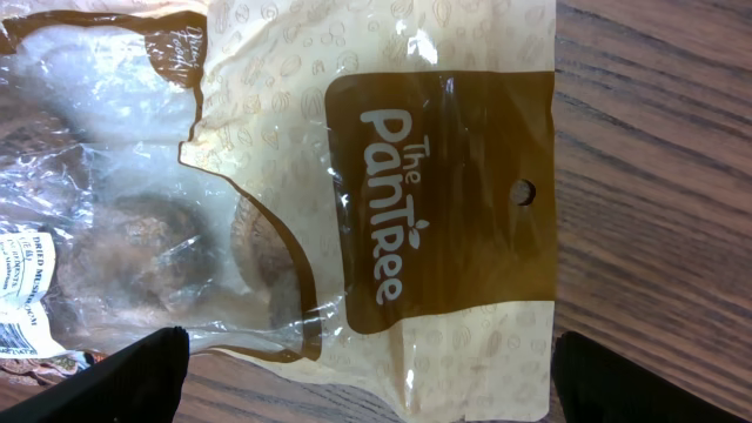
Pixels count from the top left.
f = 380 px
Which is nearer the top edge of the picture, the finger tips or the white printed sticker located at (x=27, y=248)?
The white printed sticker located at (x=27, y=248).
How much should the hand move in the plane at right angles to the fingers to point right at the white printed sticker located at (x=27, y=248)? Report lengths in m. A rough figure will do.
Left 0.11 m, up 0.01 m.
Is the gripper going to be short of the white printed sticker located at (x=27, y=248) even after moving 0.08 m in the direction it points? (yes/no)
No.
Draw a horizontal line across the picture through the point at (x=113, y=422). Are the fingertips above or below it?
Above.
